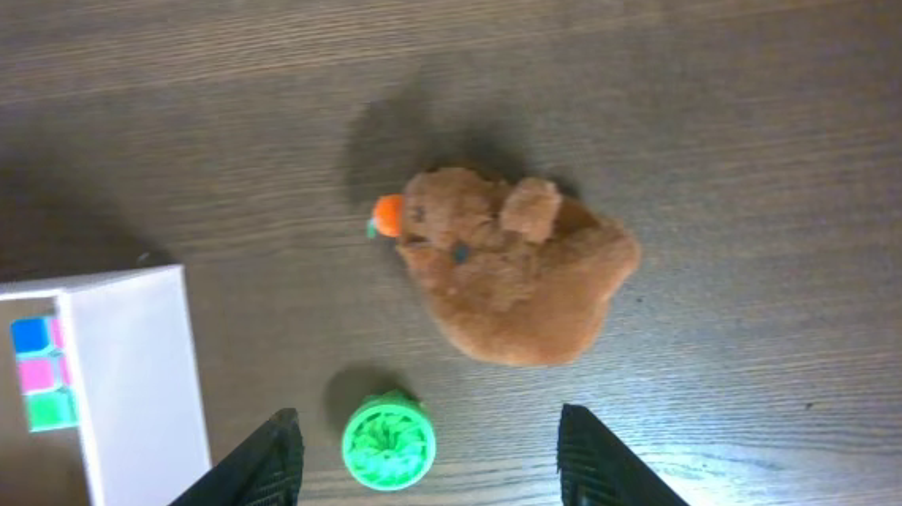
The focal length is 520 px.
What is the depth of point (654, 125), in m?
0.30
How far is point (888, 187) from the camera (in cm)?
30.1
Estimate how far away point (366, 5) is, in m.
0.29
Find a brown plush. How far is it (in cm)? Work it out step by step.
Position in the image: (521, 263)
Opposite edges: (402, 255), (619, 285)
Apparent size = √((619 - 402)² + (285 - 255)²) = 219 px
True size ≈ 9.9 cm
Depth = focal length · true size / apparent size = 520 · 9.9 / 219 = 23.5 cm
